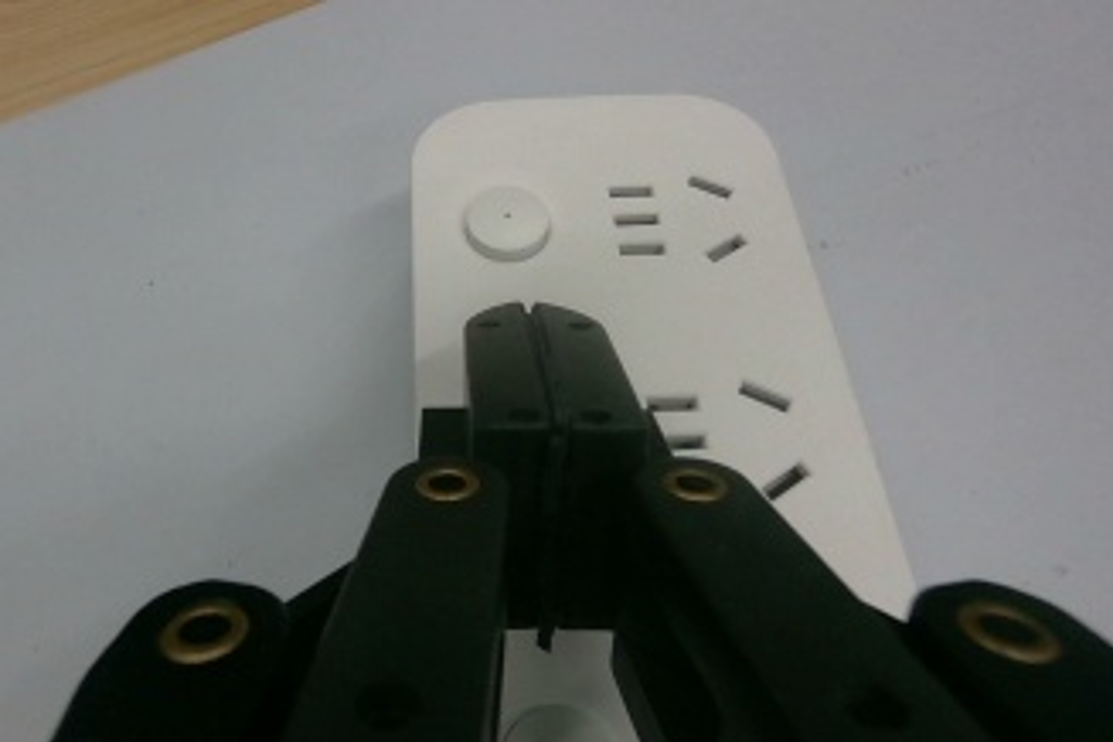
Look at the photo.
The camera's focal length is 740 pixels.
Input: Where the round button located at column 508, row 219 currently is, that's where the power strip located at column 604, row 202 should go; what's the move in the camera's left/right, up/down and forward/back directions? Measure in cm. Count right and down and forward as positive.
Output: [-1.8, 0.4, -0.3]
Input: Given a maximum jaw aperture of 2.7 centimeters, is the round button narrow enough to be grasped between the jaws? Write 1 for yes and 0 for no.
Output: 1
